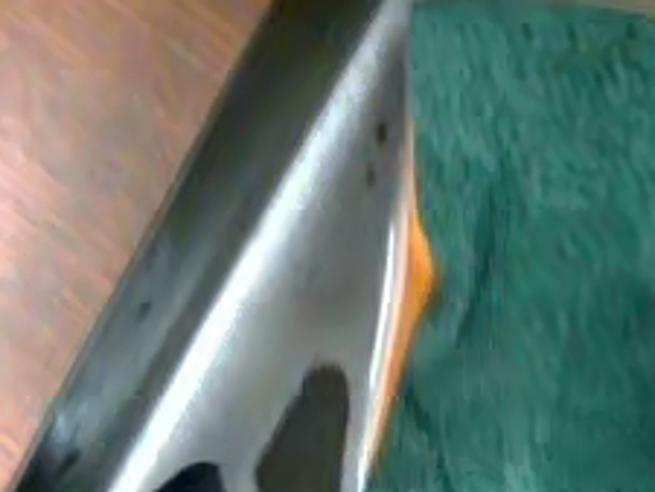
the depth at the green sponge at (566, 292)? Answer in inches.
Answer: I'd say 5 inches.
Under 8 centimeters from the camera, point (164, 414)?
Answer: No
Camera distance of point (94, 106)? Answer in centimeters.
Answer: Around 19 centimeters.
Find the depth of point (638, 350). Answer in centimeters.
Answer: It's 14 centimeters away.
